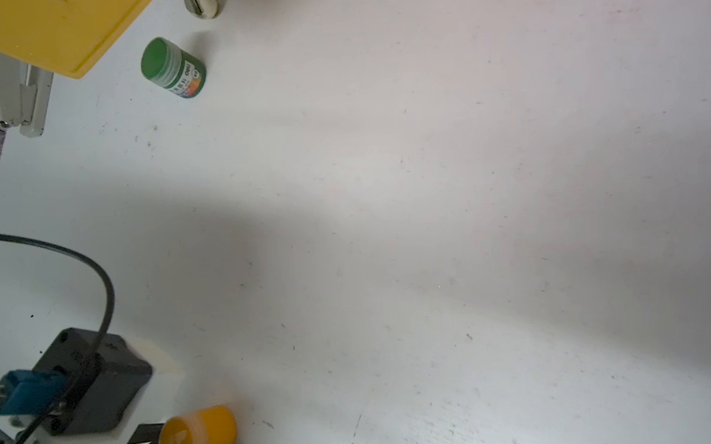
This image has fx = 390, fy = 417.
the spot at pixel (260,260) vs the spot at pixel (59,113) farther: the spot at pixel (59,113)
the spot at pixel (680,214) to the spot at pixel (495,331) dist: 102 millimeters
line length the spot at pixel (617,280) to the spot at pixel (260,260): 232 millimeters
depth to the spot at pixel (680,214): 161 millimeters
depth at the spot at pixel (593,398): 167 millimeters
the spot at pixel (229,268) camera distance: 315 millimeters
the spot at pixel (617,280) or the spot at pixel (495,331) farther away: the spot at pixel (495,331)
